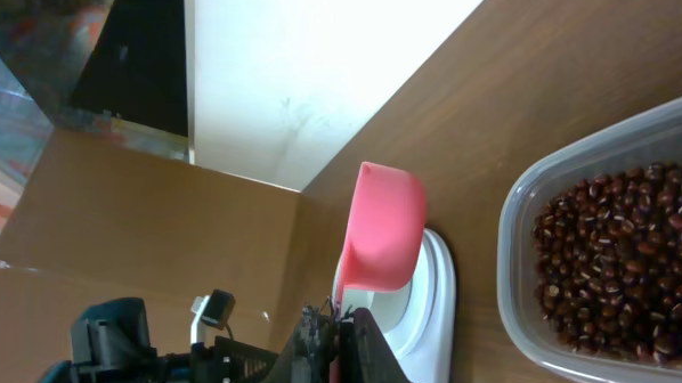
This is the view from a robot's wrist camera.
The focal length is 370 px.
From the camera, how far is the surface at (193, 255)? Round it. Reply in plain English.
In camera coordinates, the surface at (193, 255) has a depth of 112 cm.
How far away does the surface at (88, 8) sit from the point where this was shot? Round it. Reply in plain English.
From the lens, the surface at (88, 8) is about 202 cm away.
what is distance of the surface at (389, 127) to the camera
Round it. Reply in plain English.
The z-distance from the camera to the surface at (389, 127) is 67 cm.
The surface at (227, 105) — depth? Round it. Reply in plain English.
From the look of it, the surface at (227, 105) is 84 cm from the camera.
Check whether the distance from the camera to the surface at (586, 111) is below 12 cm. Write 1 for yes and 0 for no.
0
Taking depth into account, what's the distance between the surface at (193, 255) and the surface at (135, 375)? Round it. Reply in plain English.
In the real scene, the surface at (193, 255) and the surface at (135, 375) are separated by 74 cm, point to point.
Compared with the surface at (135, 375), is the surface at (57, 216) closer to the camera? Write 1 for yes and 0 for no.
0
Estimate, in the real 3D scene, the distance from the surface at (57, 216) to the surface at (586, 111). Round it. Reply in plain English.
The direct distance between the surface at (57, 216) and the surface at (586, 111) works out to 126 cm.
